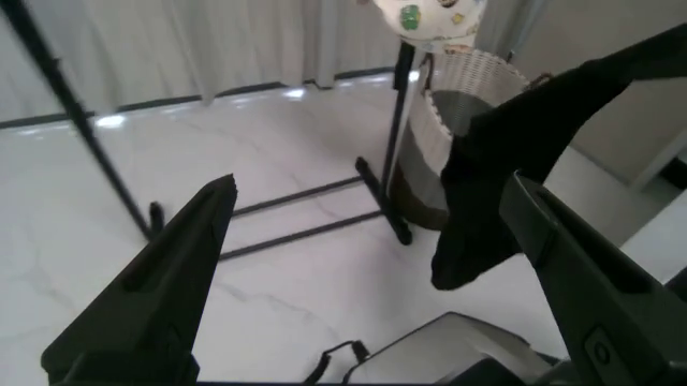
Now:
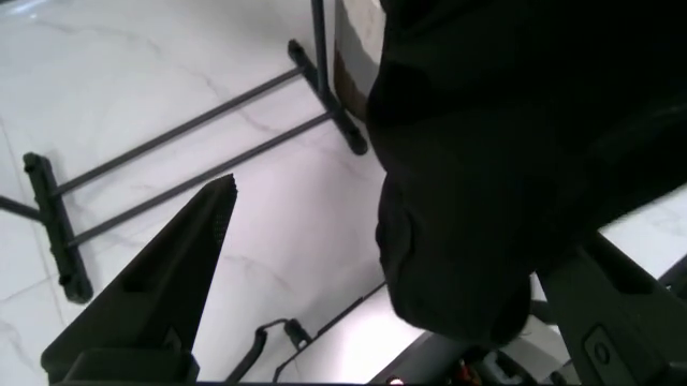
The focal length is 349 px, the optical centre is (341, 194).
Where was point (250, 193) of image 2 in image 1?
[315, 259]
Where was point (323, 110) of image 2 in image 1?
[378, 208]
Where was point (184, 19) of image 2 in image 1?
[280, 132]
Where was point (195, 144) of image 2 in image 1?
[277, 216]
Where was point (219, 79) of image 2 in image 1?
[301, 175]
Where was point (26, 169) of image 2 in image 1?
[150, 213]
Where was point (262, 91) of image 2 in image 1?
[333, 188]
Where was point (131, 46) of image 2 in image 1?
[239, 144]
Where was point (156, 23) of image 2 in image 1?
[260, 131]
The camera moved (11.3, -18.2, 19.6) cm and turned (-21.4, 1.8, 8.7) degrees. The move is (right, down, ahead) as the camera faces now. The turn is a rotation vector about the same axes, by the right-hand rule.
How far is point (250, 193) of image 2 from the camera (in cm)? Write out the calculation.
Same point in image 1: (315, 259)
Lens distortion: small
Without the rotation = (315, 259) rotated by (21.4, -1.8, -8.7) degrees = (304, 132)
Parallax in y = 132 - 193 = -61 px
Pixels from centre = 132 - 194 = -62 px
Depth = (focal length * move down - pixels from centre * move ahead) / parallax = (349 * (-18.2) - (-62) * 19.6) / (-61) = (-6351.8 - (-1215.2)) / (-61) = -5136.6 / (-61) = 84.2 cm
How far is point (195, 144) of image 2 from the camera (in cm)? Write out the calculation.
Same point in image 1: (277, 216)
Lens distortion: small
Without the rotation = (277, 216) rotated by (21.4, -1.8, -8.7) degrees = (257, 93)
Parallax in x = 257 - 195 = 62 px
Pixels from centre = 257 - 341 = -84 px
Depth = (focal length * move right - pixels from centre * move ahead) / parallax = (349 * 11.3 - (-84) * 19.6) / 62 = (3943.7 - (-1646.4)) / 62 = 5590.1 / 62 = 90.2 cm
